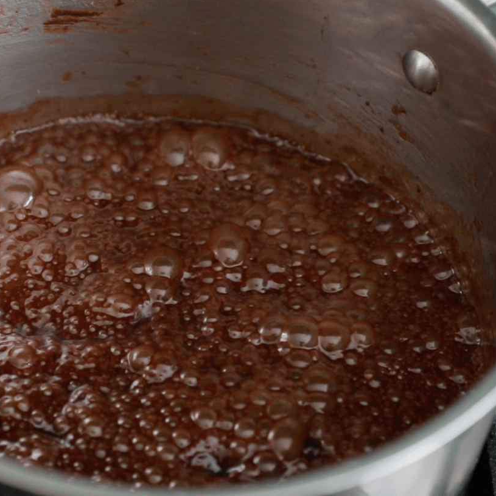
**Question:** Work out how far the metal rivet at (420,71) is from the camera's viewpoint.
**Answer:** About 0.390 meters.

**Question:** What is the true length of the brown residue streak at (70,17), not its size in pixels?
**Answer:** 0.018 meters.

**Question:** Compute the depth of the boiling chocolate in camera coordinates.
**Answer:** I'd estimate 0.380 meters.

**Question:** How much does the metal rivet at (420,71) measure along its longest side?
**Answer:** I'd put the metal rivet at (420,71) at 0.013 meters.

